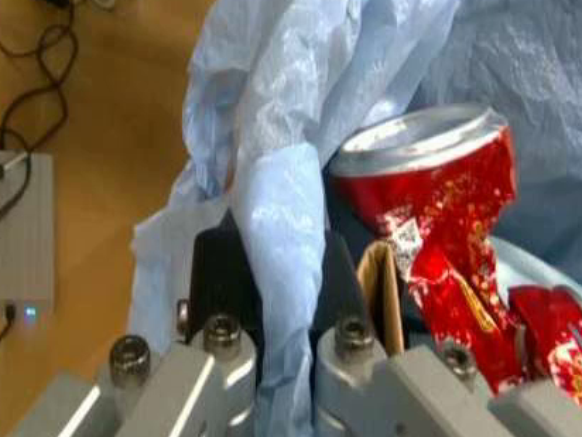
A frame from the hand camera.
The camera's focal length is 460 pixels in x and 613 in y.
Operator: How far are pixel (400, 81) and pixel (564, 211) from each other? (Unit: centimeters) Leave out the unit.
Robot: 8.2
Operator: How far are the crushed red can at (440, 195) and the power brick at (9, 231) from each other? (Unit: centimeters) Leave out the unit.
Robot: 83.4
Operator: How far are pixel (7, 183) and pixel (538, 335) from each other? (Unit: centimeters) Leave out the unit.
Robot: 89.2
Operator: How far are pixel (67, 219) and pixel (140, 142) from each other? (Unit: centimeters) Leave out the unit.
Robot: 24.7
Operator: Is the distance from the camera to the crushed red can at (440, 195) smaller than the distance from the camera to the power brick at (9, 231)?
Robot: yes
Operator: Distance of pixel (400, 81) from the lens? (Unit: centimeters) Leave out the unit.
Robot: 15.0
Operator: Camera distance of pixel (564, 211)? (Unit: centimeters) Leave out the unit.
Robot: 18.6
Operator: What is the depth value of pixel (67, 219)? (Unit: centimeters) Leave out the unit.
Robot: 87.7
